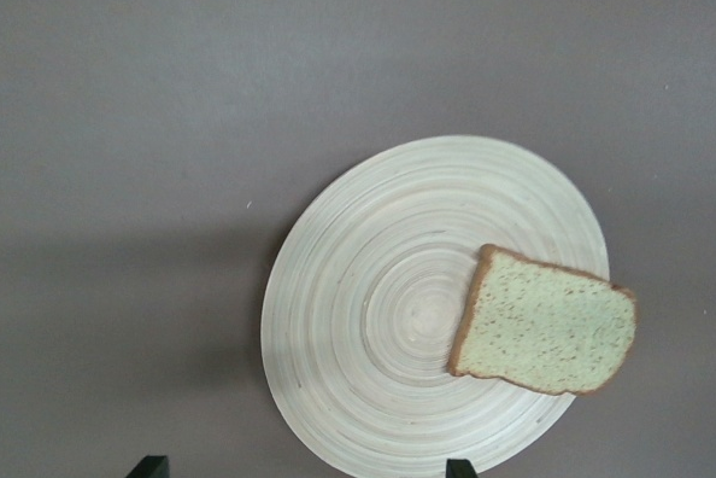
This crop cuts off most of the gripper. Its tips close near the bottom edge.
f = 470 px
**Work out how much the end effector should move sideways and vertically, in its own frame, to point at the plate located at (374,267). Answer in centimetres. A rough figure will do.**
4 cm right, 6 cm up

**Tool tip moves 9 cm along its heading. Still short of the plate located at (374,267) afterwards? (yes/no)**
yes

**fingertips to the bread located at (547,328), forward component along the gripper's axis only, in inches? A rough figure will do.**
about 9 in

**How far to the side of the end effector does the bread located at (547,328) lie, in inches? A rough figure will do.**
7 in right

